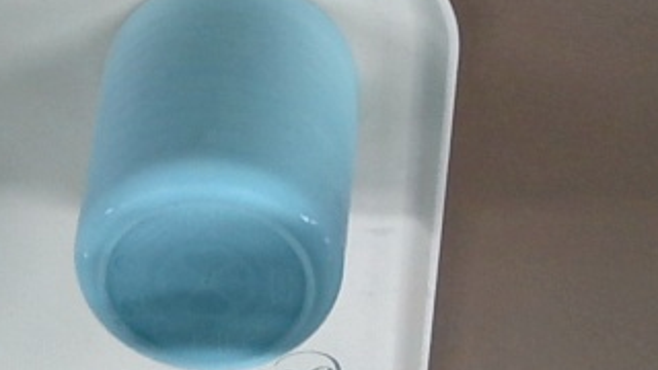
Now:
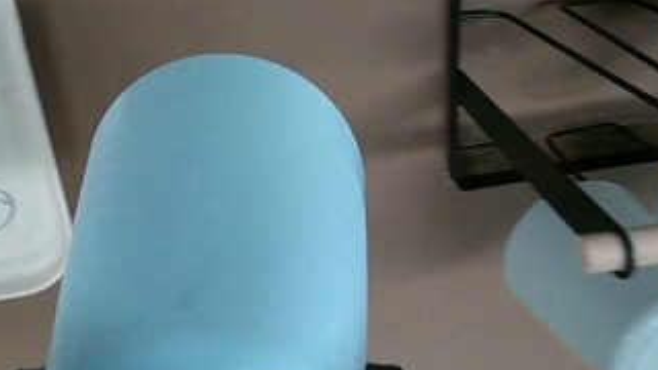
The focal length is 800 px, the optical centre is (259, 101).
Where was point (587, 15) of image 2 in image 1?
out of view
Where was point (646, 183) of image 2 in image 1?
out of view
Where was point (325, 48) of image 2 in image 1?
out of view
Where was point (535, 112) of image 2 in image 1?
out of view
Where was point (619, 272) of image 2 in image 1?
out of view
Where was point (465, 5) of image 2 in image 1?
out of view
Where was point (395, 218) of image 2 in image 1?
out of view
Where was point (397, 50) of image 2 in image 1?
out of view
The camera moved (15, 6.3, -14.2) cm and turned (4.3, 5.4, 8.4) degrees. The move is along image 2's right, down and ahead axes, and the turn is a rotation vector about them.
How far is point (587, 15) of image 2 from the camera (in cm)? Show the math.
Same point in image 1: out of view, so can't triangulate
Depth by eye: about 43.3 cm
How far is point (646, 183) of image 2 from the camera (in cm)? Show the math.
Same point in image 1: out of view, so can't triangulate
Depth by eye: about 48.3 cm
